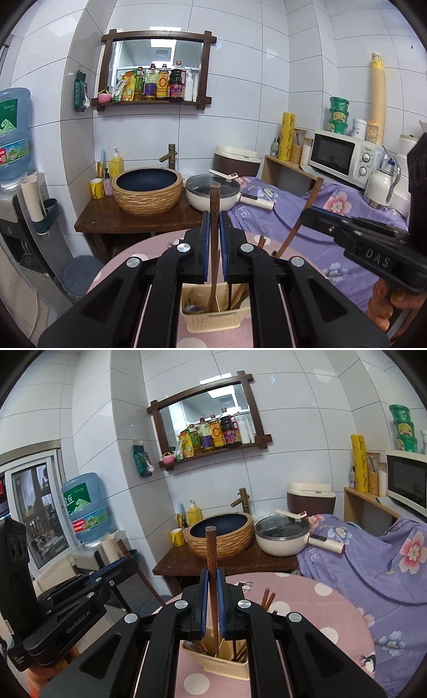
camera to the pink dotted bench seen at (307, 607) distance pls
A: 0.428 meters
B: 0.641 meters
A
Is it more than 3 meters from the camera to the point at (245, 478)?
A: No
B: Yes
A
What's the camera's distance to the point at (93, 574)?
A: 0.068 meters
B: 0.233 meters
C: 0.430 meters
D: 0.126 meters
D
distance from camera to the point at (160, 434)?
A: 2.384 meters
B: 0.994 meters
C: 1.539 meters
B
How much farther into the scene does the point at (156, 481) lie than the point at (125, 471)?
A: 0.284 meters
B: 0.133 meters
A
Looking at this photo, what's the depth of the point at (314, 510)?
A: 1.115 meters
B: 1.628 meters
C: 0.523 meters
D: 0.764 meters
D
